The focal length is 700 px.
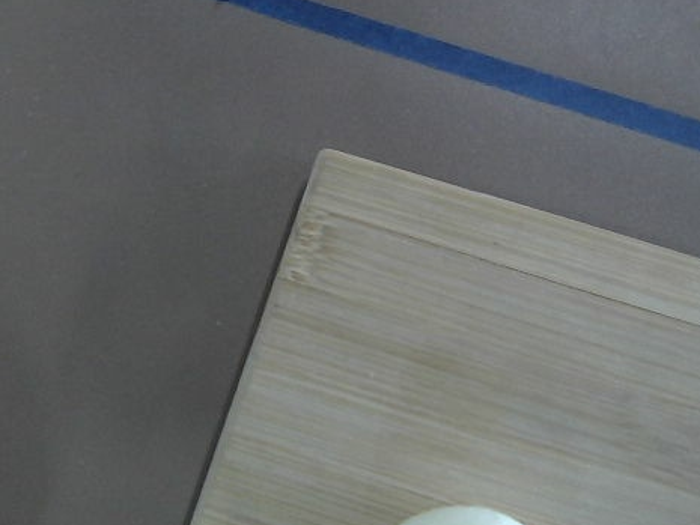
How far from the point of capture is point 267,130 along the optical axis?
0.740ft

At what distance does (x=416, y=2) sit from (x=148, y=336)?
14.0cm

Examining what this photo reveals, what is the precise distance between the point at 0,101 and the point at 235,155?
0.079m

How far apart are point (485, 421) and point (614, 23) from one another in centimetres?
14.0

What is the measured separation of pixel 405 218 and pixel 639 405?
8.5 centimetres

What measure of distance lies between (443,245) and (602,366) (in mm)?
57

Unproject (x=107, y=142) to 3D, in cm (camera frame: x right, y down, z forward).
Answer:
(-7.8, -3.9, 22.6)

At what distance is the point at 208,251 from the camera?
0.221m

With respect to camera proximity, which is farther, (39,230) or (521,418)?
(39,230)

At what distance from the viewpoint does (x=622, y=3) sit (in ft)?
0.755

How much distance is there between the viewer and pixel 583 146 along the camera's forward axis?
0.734 ft

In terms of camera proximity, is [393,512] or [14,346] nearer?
[393,512]

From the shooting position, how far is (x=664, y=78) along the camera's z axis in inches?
8.92

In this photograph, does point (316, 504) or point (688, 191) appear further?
point (688, 191)

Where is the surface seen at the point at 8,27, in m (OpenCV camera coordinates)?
(-0.113, -0.078, 0.231)

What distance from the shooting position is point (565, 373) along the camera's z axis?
0.199m

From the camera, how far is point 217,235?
0.221 meters

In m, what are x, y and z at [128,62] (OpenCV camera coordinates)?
(-0.073, -0.066, 0.229)

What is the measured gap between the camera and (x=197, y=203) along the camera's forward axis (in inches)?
8.77

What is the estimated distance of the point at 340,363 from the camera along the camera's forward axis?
7.92 inches

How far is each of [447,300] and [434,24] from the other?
0.095m
